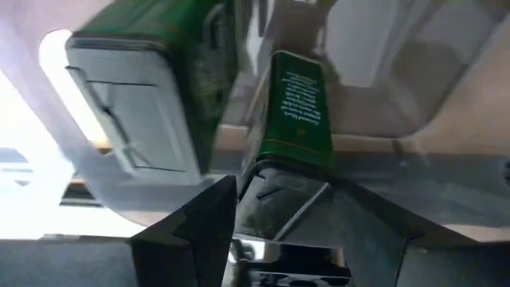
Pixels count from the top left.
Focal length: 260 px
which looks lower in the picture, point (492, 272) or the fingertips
Point (492, 272).
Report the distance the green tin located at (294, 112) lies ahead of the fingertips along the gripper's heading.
1.0 centimetres.
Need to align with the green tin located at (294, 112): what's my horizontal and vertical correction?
0.5 centimetres right, 3.2 centimetres up.
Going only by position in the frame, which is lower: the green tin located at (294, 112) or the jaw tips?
The jaw tips.
